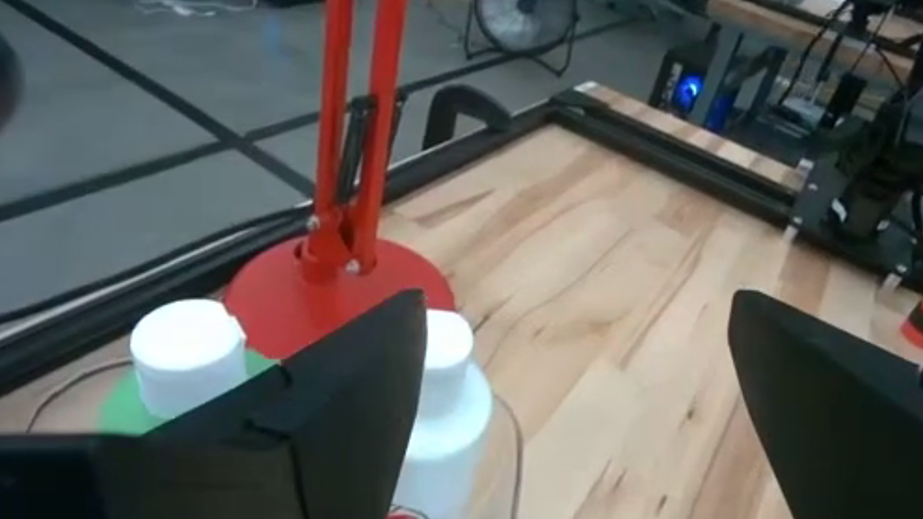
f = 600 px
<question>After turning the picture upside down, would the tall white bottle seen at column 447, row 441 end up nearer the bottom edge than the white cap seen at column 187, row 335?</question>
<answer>no</answer>
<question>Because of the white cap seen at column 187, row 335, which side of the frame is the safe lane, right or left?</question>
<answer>right</answer>
